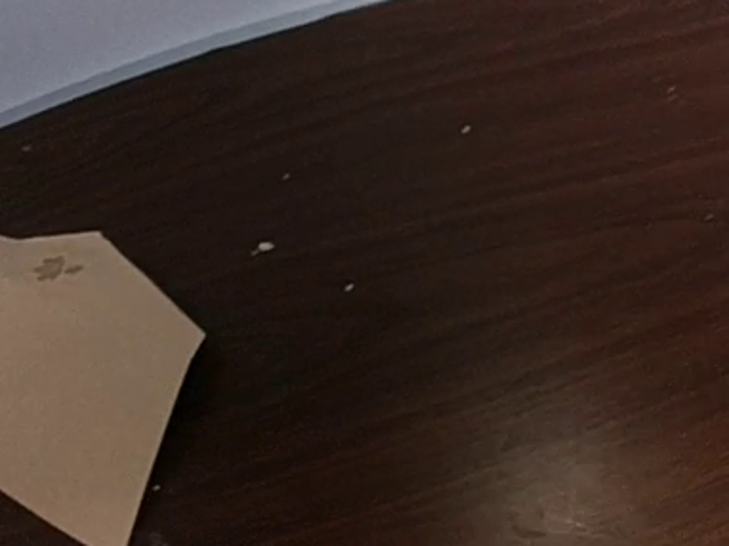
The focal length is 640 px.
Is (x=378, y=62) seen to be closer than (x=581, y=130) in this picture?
No

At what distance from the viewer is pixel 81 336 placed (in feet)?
1.074

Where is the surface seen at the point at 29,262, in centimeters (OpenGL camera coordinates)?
(-20.5, 0.6, -35.8)

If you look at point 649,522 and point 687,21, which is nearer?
point 649,522

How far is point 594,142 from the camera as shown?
0.365 meters

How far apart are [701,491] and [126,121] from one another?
1.365 feet

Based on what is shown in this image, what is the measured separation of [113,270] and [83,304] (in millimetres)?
28

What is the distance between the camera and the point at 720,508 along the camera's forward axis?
0.259 m

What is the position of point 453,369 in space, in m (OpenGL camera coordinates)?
(0.043, -0.047, -0.311)

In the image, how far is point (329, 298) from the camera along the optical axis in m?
0.337

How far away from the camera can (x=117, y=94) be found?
1.422 feet

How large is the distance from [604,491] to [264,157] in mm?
269

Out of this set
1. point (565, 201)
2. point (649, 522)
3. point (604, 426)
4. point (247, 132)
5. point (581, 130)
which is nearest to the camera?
point (649, 522)

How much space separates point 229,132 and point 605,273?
0.803ft

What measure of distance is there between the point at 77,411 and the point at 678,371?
0.311m

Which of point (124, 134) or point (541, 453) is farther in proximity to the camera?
point (124, 134)

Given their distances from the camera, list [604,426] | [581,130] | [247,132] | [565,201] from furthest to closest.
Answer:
1. [247,132]
2. [581,130]
3. [565,201]
4. [604,426]

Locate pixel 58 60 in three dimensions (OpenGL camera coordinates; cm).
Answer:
(-23.5, 15.7, -43.3)

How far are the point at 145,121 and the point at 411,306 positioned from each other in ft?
0.750

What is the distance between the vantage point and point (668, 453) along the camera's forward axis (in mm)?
276

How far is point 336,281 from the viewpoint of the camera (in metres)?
0.342

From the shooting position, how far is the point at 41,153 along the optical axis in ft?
1.369

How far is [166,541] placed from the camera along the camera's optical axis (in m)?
0.287
